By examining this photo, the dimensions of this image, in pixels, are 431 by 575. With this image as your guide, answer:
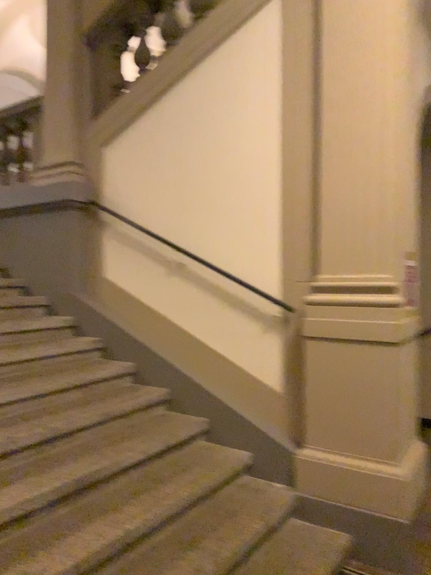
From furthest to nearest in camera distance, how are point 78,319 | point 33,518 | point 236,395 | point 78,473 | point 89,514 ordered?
point 78,319
point 236,395
point 78,473
point 89,514
point 33,518

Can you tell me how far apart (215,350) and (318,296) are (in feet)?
3.03

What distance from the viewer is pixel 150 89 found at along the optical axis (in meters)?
3.57

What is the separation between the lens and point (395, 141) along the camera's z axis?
2539 millimetres

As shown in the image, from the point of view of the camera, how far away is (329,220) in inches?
109

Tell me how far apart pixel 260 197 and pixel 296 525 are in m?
1.92

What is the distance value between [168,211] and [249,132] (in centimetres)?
82

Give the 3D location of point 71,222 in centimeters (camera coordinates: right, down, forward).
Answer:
(-118, -49, 396)

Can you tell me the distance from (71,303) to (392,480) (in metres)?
2.65

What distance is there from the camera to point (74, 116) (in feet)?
13.1

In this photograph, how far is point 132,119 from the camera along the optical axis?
372cm

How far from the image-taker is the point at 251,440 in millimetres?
2957

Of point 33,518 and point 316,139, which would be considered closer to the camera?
point 33,518

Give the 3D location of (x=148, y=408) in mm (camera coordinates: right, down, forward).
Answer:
(-423, 812, 3045)

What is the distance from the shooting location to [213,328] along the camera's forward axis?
10.8 feet

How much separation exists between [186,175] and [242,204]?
1.71 ft

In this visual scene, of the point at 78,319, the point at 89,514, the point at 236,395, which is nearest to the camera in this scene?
the point at 89,514

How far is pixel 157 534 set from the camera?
2.19 meters

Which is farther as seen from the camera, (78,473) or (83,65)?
(83,65)

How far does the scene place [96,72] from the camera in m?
3.94

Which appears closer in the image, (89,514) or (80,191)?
(89,514)

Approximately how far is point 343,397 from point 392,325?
0.48 meters

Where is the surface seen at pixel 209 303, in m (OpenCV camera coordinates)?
(-0.04, 0.15, 3.32)
